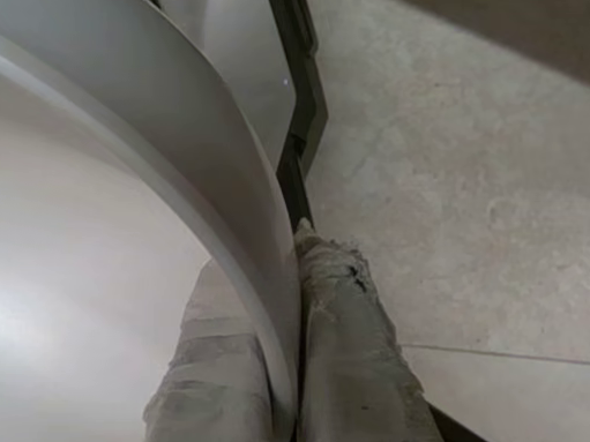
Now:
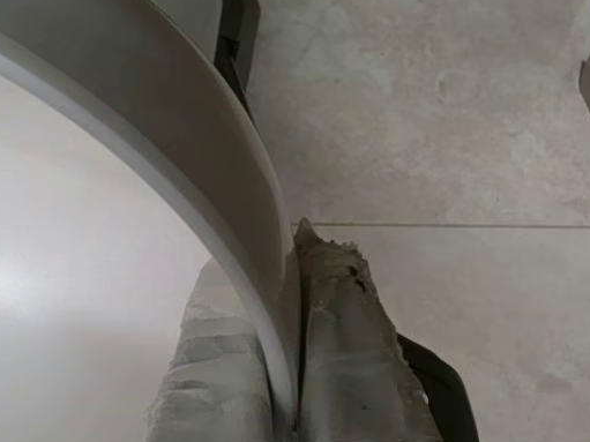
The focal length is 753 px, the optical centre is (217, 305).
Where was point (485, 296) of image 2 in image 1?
[523, 430]
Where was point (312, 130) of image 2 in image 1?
[358, 245]
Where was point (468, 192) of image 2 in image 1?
[512, 320]
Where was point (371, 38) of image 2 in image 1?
[425, 160]
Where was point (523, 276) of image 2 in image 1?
[565, 413]
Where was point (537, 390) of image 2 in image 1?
out of view
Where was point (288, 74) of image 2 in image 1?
[339, 188]
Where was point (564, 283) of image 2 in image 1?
out of view
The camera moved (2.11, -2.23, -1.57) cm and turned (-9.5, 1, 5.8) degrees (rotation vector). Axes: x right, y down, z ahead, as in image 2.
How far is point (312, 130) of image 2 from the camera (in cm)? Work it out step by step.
Match in image 1: (358, 245)
Lens distortion: small
Without the rotation = (358, 245) rotated by (9.5, -1, -5.8) degrees = (335, 103)
Shift in y = 103 − 130 = -27 px
Pixels from centre = 103 − 305 = -202 px
Depth = (focal length × move down − pixels from centre × move ahead) / shift = (753 × (-2.23) − (-202) × (-1.57)) / (-27) = (-1679.19 − 317.14) / (-27) = -1996.33 / (-27) = 73.9 cm
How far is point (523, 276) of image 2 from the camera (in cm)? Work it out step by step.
Match in image 1: (565, 413)
Lens distortion: small
Without the rotation = (565, 413) rotated by (9.5, -1, -5.8) degrees = (550, 253)
Shift in x = 550 − 523 = 27 px
Pixels from centre = 550 − 217 = 333 px
Depth = (focal length × move right − pixels from centre × move ahead) / shift = (753 × 2.11 − 333 × (-1.57)) / 27 = (1588.83 − (-522.81)) / 27 = 2111.64 / 27 = 78.2 cm
